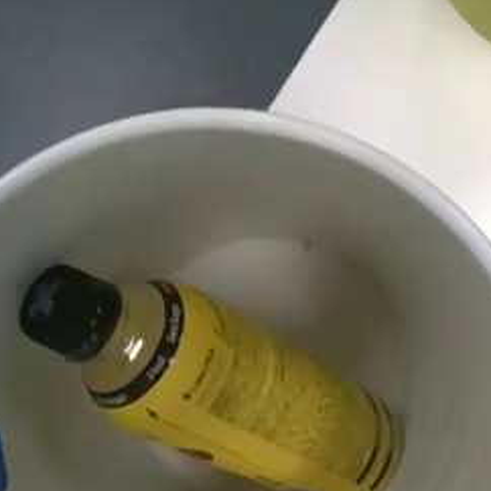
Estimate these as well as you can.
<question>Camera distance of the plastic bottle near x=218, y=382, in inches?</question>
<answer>About 12.3 inches from the camera.</answer>
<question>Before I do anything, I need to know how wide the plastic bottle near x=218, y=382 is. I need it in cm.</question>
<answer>It measures about 6.1 centimeters.</answer>
